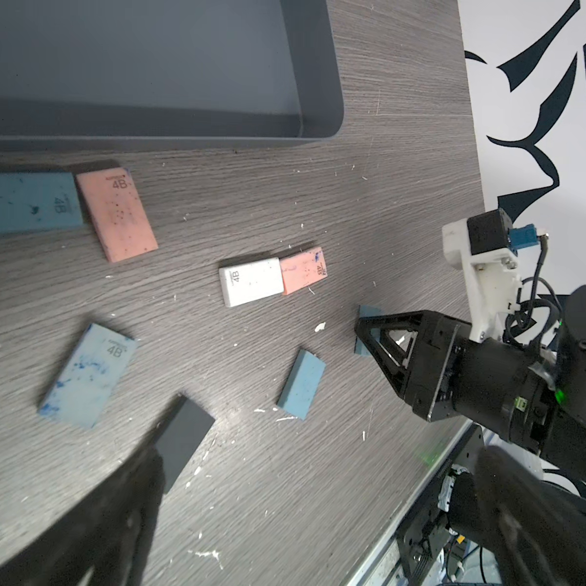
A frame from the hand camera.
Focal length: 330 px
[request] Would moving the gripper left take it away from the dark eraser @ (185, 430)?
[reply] no
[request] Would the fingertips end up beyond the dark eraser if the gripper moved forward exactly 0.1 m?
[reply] yes
